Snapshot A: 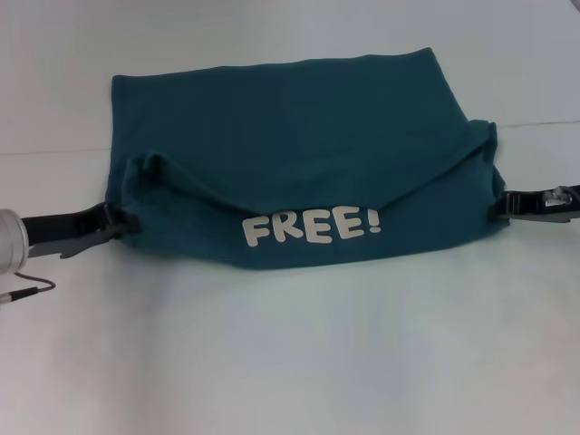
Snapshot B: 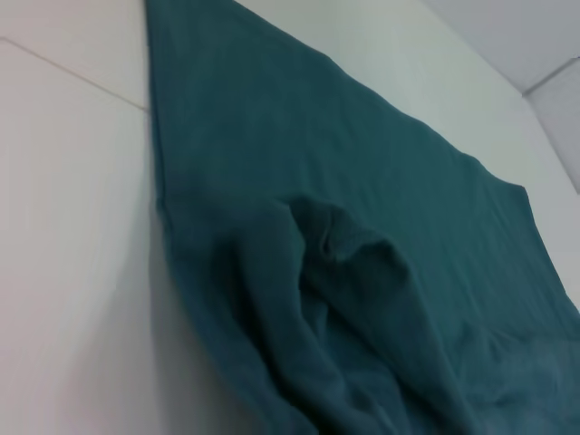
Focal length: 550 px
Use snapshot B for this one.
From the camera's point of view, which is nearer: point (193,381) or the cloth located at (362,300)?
point (193,381)

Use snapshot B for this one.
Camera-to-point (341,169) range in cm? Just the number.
41.8

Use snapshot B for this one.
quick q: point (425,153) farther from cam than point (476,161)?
nope

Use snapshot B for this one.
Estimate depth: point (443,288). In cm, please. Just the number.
42.7

